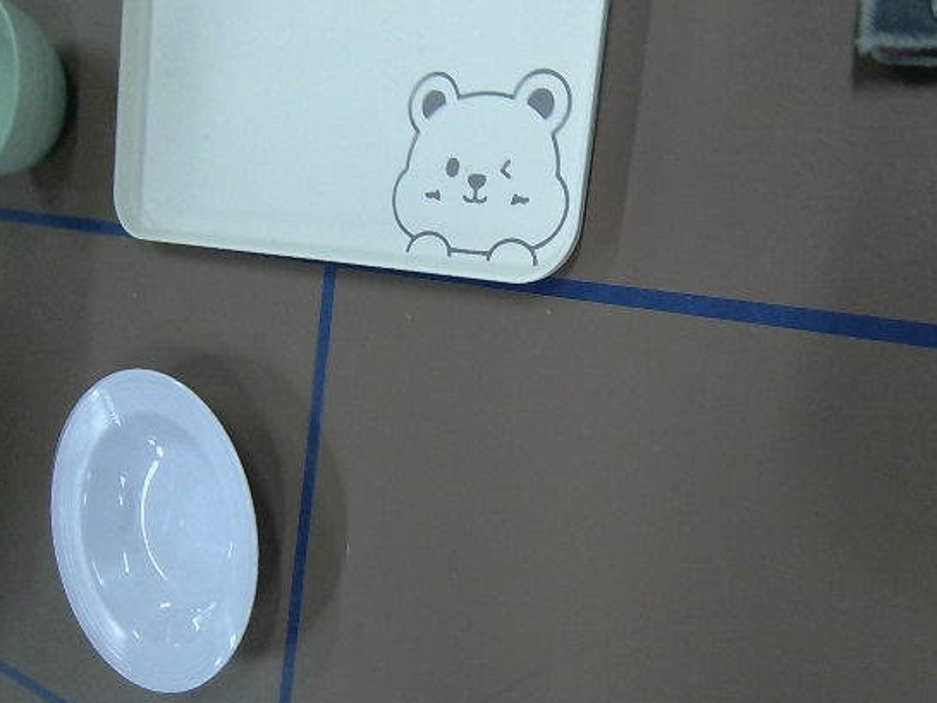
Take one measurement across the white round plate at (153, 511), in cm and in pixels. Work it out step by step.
Physical span ≈ 22.3 cm
Opposite edges: (127, 370), (181, 690)
Span in pixels = √((181 - 127)² + (690 - 370)²) = 325 px
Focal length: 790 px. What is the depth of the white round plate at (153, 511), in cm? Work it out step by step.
Distance = focal length · physical span / span in pixels = 790 · 22.3 / 325 = 54.2 cm
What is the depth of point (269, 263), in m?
0.53
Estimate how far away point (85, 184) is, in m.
0.62
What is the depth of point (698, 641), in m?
0.39
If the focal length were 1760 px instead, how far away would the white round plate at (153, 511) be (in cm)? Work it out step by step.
Distance = focal length · physical span / span in pixels = 1760 · 22.3 / 325 = 120.8 cm
